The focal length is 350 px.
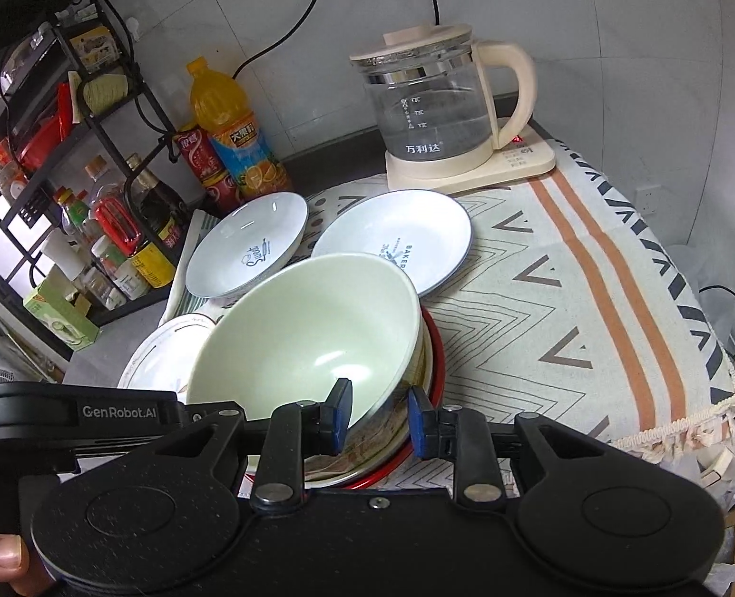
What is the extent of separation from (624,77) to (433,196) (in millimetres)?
490

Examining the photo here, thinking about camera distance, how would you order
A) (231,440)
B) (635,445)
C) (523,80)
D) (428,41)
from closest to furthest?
1. (231,440)
2. (635,445)
3. (428,41)
4. (523,80)

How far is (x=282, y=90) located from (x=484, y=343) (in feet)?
1.550

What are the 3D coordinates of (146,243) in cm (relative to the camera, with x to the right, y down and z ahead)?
(-31.8, -8.1, 43.5)

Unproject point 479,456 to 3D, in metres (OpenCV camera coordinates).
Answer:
(0.024, 0.034, 0.068)

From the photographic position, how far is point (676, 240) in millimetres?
700

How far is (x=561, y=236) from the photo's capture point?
31.3 cm

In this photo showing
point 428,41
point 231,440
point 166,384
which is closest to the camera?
point 231,440

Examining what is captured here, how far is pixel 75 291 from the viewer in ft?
1.791

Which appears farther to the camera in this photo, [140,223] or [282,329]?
[140,223]

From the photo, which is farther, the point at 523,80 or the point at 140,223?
the point at 140,223

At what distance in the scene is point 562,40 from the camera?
1.288 feet

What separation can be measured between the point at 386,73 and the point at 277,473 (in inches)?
14.80

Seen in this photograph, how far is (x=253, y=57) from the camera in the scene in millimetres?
407

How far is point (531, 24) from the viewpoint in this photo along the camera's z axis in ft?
1.250

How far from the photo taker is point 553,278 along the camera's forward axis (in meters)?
0.285

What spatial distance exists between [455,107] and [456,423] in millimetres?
350

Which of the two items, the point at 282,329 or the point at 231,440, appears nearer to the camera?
the point at 231,440

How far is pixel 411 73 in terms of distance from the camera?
30.9cm

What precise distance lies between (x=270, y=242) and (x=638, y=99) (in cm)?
71.7

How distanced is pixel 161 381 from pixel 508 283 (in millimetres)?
403

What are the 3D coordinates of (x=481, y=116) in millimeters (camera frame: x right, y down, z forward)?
(128, -208, 351)

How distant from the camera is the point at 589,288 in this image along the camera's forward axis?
266 millimetres
